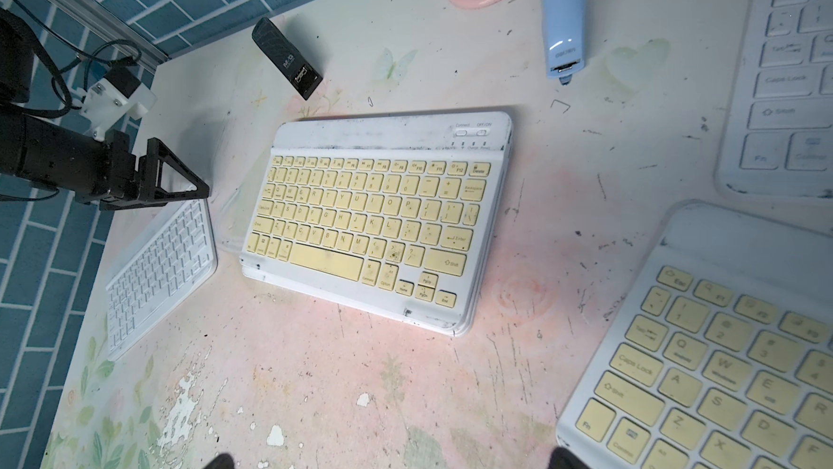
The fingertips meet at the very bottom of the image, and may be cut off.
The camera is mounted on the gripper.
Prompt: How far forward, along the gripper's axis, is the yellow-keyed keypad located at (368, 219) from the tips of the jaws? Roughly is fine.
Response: Roughly 0.20 meters ahead of the tips.

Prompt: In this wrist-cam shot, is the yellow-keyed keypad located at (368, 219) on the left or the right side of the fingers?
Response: Easy: left.

